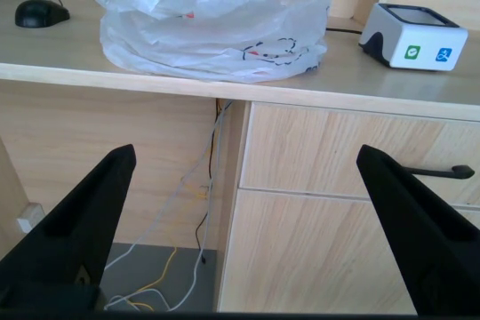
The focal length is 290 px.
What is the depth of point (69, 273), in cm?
7.2
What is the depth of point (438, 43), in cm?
36.3
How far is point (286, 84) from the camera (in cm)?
30.3
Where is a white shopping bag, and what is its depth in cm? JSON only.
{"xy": [209, 36], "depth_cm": 26.4}
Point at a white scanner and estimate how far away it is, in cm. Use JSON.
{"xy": [413, 37], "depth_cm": 36.6}
